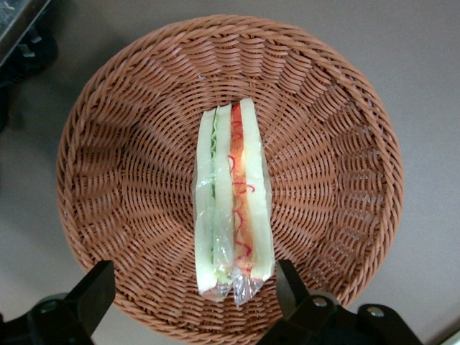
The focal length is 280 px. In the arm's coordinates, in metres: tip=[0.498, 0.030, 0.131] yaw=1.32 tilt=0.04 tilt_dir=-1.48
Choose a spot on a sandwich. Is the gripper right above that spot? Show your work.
Sandwich: at (233, 201)
Where the gripper would land: (212, 259)
Gap right in the picture: about 0.012 m
Gap up in the picture: about 0.030 m
Picture right, in the arm's axes = (cos(yaw), sin(yaw)) = (cos(1.32), sin(1.32)) = (0.248, 0.969)
Picture up, in the arm's axes = (-sin(yaw), cos(yaw)) = (-0.969, 0.248)
Move = gap right * picture right + gap up * picture up = 0.012 * (0.248, 0.969) + 0.030 * (-0.969, 0.248) = (-0.026, 0.019) m
Target = tip + move = (0.498, 0.030) + (-0.026, 0.019) = (0.472, 0.049) m
Distance to move = sqrt((-0.026)^2 + 0.019^2) = 0.032 m
Lined up (within 0.02 m)? 0.032 >= 0.02, so no
